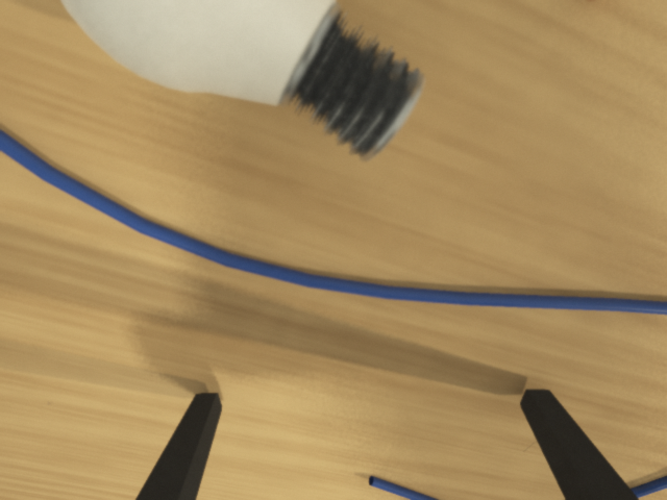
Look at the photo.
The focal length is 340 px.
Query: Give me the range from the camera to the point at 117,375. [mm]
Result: 112 millimeters
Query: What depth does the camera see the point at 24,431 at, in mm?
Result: 129 millimeters
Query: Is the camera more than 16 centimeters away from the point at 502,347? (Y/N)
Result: N
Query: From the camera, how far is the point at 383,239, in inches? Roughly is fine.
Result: 3 inches
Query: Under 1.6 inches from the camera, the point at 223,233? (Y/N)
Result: N
